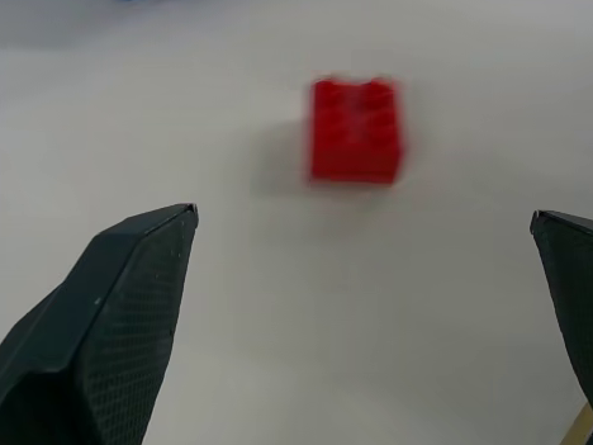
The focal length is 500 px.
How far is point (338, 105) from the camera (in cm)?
18.1
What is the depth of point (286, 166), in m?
0.183
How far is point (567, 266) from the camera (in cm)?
8.8
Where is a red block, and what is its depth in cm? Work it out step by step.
Position in the image: (357, 137)
Edges: (356, 84), (356, 181)
Size in the image = 181 - 84 = 97 px
True size ≈ 3.7 cm
Depth = focal length * true size / size in the image = 500 * 3.7 / 97 = 19.1 cm
